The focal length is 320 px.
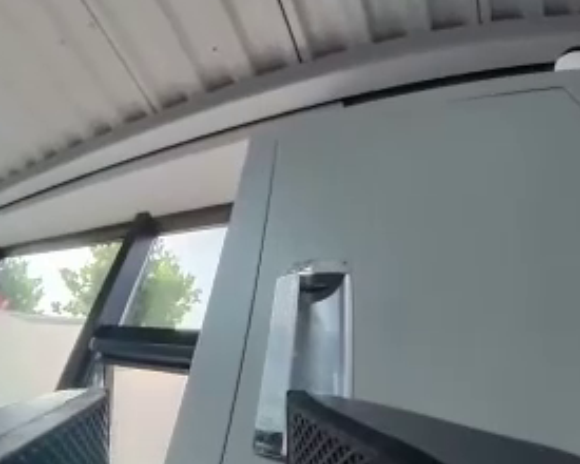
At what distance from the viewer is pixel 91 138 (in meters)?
1.490

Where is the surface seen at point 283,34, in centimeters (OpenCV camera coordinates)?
(0.7, -77.9, 116.9)

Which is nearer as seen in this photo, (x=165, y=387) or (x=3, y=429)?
(x=3, y=429)

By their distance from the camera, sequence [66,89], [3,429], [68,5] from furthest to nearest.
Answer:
[66,89], [68,5], [3,429]

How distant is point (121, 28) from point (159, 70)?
0.252 meters

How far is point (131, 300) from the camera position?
126.6 cm

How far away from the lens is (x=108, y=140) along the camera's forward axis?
4.505ft

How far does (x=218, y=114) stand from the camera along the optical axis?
1.224m

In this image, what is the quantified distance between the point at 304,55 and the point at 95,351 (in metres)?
1.444

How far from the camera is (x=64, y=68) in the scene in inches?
46.46

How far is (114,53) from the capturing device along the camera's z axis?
3.821 ft

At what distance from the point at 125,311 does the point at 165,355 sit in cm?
38.1

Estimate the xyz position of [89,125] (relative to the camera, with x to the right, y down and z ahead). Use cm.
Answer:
(-104.6, -59.0, 143.3)

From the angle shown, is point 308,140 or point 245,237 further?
point 308,140

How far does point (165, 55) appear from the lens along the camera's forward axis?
1.210 meters

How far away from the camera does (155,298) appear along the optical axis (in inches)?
49.12

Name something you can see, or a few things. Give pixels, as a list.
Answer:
- upright clear handle (306, 359)

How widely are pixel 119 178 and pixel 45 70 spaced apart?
27.50 inches
